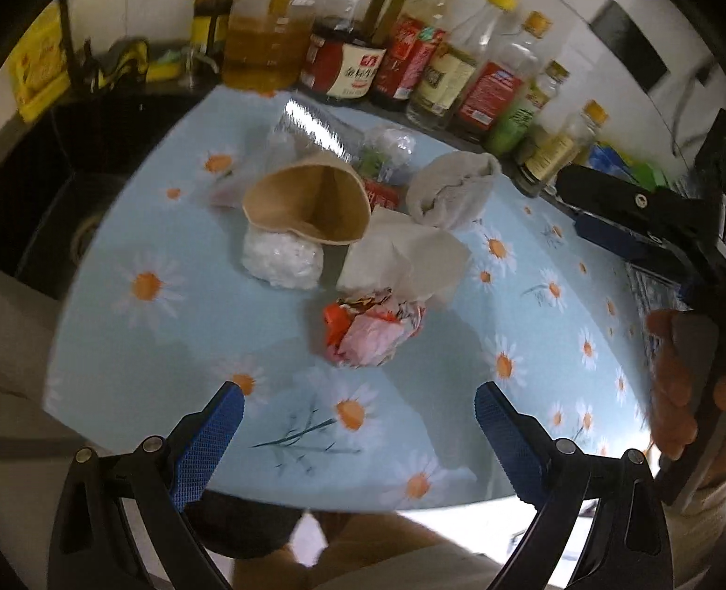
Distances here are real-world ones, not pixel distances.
how far is it the point at 483,199 to the point at 311,458
~226 mm

Estimate the distance from the camera to the point at 208,336.
~173 mm

Which is farther from the spot the photo was taken from, the point at 483,199 or the point at 141,346?
the point at 483,199

the depth at the point at 327,303?
~211 mm

Estimate how far from the lens the point at 311,458 is.
~163 mm

Is it the point at 158,502 or the point at 152,324 that's closer to the camera?
the point at 158,502

